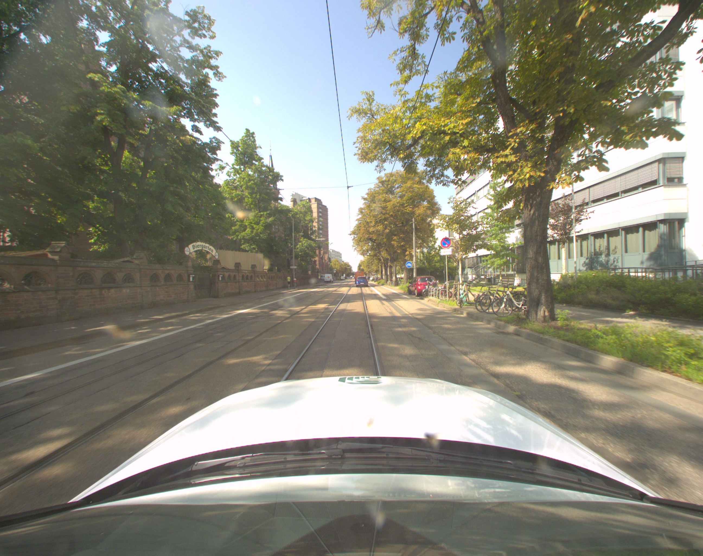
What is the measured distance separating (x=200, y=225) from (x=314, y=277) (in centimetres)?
4377

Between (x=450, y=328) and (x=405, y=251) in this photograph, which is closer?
(x=450, y=328)

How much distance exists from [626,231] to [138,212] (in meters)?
29.0

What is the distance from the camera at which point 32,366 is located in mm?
5028

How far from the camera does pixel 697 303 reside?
7169mm

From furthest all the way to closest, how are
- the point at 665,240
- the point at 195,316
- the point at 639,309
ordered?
1. the point at 665,240
2. the point at 195,316
3. the point at 639,309

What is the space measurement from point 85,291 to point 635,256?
88.3 ft

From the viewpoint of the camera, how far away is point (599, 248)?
680 inches

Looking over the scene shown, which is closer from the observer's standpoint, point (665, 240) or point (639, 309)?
point (639, 309)

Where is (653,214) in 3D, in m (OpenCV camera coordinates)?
(15.56, -3.20, 13.77)

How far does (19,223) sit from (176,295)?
6.80m

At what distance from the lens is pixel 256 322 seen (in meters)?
9.00

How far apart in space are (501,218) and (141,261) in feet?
53.7

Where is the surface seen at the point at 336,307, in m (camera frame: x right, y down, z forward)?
(-1.00, 1.52, 13.16)

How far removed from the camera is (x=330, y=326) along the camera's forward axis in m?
7.99

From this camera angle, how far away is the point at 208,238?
73.8ft

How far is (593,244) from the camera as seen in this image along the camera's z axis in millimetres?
17468

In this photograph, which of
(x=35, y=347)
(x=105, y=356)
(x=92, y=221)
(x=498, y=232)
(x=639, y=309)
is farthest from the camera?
(x=498, y=232)

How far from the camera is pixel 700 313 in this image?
7378 mm

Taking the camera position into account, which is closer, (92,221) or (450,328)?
(450,328)

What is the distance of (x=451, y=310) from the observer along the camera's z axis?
460 inches

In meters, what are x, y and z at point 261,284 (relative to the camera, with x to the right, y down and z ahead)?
(-10.40, 0.91, 28.72)

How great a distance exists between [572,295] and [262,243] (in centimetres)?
3212
